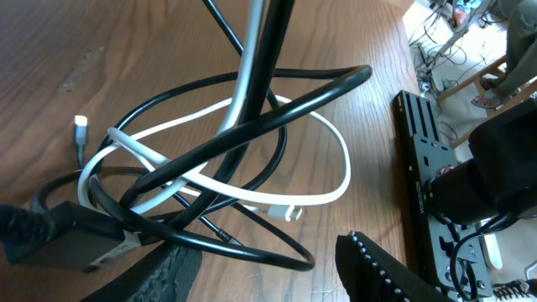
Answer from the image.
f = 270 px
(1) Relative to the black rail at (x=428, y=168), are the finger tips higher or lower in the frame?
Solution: lower
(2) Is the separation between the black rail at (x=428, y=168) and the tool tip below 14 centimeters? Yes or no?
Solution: no
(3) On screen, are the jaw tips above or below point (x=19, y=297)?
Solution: above
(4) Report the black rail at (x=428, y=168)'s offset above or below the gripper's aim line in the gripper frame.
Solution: 10.6 centimeters down
